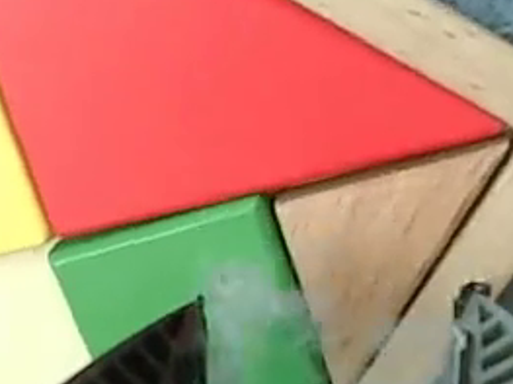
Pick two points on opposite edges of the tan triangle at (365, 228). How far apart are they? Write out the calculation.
Physical span ≈ 2.3 cm
Endpoints: (303, 187), (428, 270)
Apparent span = √((428 - 303)² + (270 - 187)²) = 150 px
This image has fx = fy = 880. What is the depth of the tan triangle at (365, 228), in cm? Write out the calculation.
Depth = focal length × physical span / apparent span = 880 × 2.3 / 150 = 13.5 cm
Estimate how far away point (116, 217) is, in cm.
13.3
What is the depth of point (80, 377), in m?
0.11
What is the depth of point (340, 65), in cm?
12.3
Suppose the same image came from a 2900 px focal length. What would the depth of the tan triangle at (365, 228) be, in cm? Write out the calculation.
Depth = focal length × physical span / apparent span = 2900 × 2.3 / 150 = 44.5 cm
